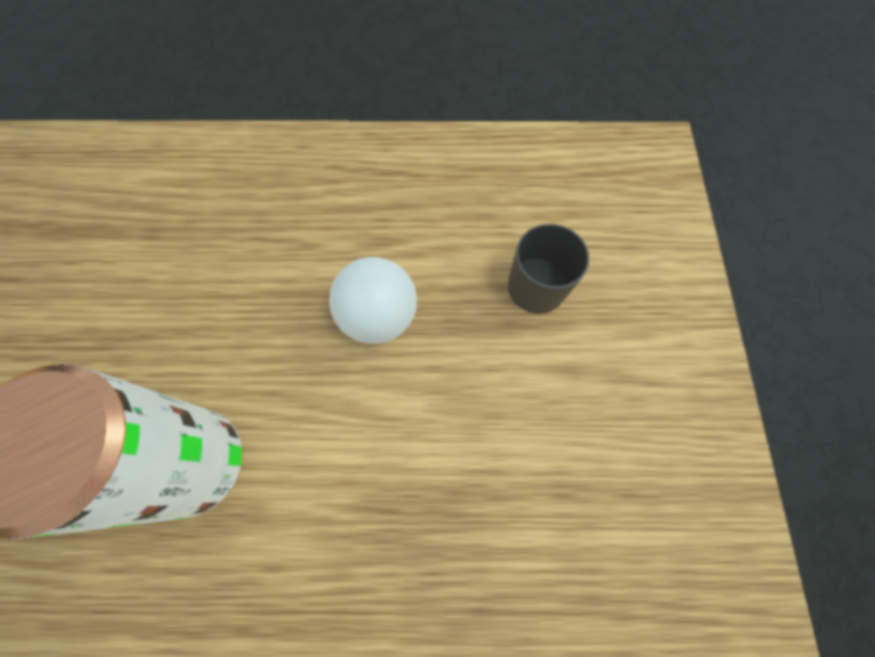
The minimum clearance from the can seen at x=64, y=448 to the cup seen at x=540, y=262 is 20.5 centimeters.
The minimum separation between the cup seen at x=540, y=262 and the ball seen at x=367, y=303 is 6.7 centimeters.
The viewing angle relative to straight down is 20 deg.
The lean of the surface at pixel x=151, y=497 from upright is 0 deg.
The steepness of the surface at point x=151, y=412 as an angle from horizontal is 90 deg.
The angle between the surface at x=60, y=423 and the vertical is 90 deg.
